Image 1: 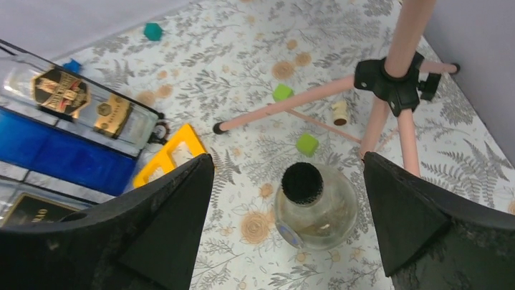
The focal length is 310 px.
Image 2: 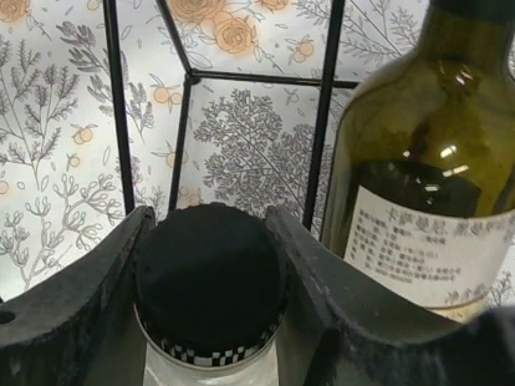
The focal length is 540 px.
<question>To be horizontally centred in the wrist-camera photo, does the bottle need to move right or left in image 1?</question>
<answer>right</answer>
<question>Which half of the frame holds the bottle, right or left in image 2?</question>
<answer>right</answer>
